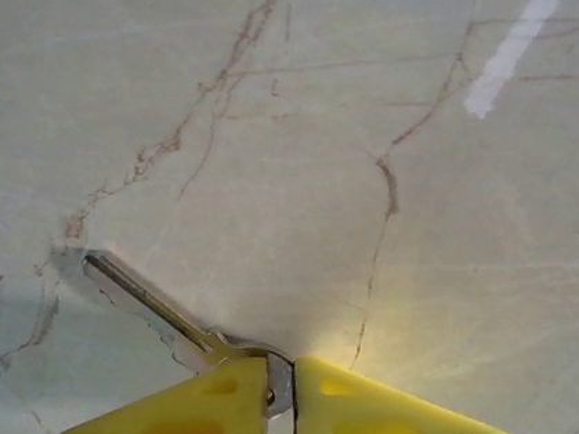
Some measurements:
180 mm: is the key at pixel (152, 310) farther than that from the camera? Answer yes or no.
Answer:
no
Could you work out the distance between the key at pixel (152, 310) and the surface at (391, 412), in millimetres?
Answer:
It's about 41 mm.
i need the depth for the surface at (568, 109)
Give it in millimetres.
Answer:
It's 72 mm away.
Give the 3D distance separating the surface at (576, 328) and the surface at (225, 4). Give it in millimetres.
Answer:
approx 75 mm
Work out how far the surface at (568, 109) is from the surface at (126, 281). Give it in millimetres.
Answer:
Roughly 69 mm.
Looking at this photo, what's the depth of the surface at (495, 10), in millimetres?
Answer:
It's about 65 mm away.
